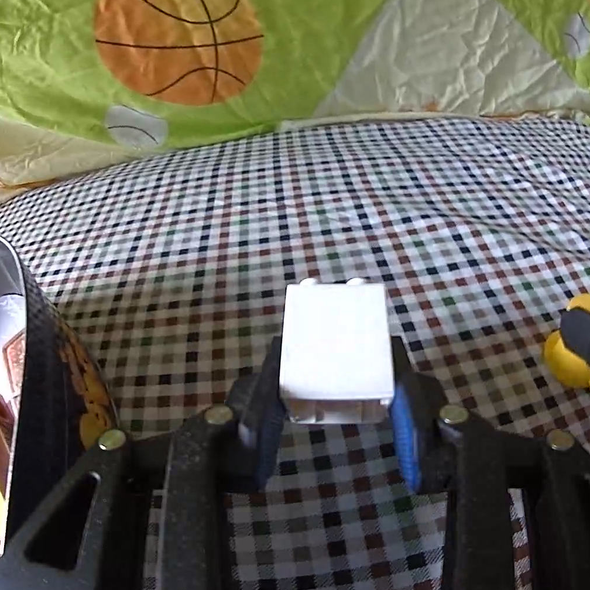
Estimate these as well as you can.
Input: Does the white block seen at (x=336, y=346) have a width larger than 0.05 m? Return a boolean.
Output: false
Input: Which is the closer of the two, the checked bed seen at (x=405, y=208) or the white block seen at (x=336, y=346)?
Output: Closer: the white block
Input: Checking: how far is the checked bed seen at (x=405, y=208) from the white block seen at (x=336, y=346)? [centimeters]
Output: My estimate is 17.2 cm.
